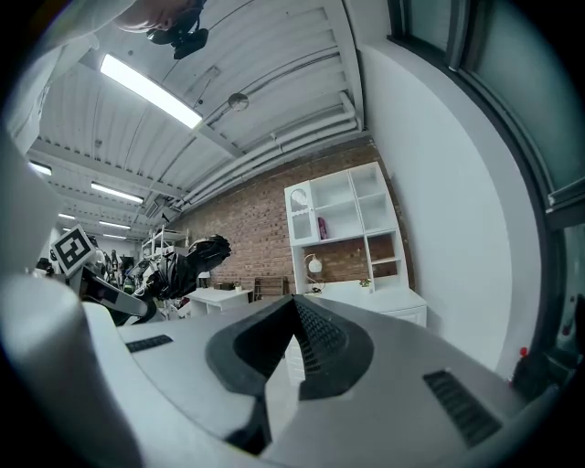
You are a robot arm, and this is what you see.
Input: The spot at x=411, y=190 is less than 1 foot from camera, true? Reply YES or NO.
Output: NO
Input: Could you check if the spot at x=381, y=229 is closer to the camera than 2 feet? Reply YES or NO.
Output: NO
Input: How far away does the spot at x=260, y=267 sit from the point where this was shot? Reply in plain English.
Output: Maybe 6.4 feet.
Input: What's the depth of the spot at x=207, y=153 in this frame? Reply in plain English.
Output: I'd estimate 6.4 feet.
